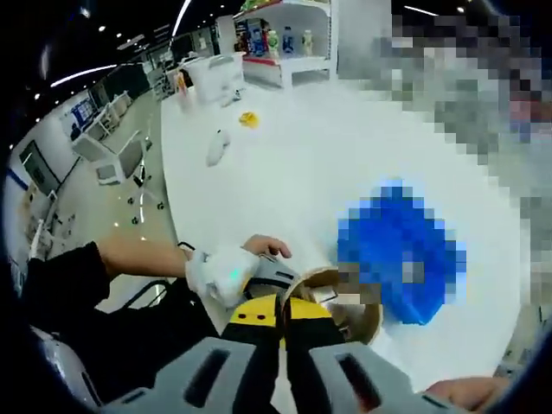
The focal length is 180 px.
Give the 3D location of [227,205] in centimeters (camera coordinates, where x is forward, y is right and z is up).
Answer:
(41.2, -11.3, 0.4)

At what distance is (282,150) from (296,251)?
29.8 cm

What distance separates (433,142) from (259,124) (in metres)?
0.70

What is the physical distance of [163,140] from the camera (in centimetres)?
66.3

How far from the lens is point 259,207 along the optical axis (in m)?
0.40

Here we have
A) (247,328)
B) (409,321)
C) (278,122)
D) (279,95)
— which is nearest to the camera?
(247,328)

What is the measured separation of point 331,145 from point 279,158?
162 millimetres

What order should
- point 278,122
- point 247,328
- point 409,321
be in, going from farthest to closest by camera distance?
point 278,122 > point 409,321 > point 247,328

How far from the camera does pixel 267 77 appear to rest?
0.86m

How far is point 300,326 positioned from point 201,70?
1.06 m

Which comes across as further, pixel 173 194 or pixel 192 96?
pixel 192 96

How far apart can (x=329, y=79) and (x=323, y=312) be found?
1214 millimetres

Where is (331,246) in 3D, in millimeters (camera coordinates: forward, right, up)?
(330, 106, -76)

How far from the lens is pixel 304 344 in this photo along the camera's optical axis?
0.194 feet

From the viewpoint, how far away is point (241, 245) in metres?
0.35

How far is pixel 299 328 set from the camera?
72mm

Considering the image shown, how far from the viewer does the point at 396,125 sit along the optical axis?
55.9cm

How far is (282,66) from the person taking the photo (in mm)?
745

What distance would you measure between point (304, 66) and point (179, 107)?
78.4 cm

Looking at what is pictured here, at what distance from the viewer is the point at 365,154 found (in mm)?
467

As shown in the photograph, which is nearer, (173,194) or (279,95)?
(173,194)

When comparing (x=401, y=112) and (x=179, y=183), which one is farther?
(x=401, y=112)

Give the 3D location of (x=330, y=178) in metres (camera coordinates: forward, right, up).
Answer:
(0.426, 0.131, 0.070)
